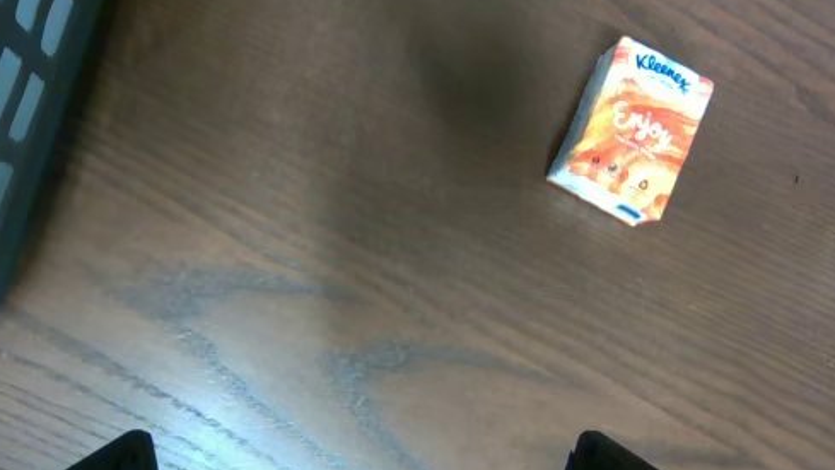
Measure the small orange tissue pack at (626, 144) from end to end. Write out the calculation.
True span ≈ 7.5 cm
Edges: (599, 207), (665, 57)
Apparent span = √((665 − 599)² + (207 − 57)²) = 164 px
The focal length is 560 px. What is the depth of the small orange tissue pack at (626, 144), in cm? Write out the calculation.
Depth = focal length × true span ÷ apparent span = 560 × 7.5 ÷ 164 = 25.6 cm
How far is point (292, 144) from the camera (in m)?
0.27
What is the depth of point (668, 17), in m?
0.29
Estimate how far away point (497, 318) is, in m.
0.27
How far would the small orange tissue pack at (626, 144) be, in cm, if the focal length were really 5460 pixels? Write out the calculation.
Depth = focal length × true span ÷ apparent span = 5460 × 7.5 ÷ 164 = 249.7 cm
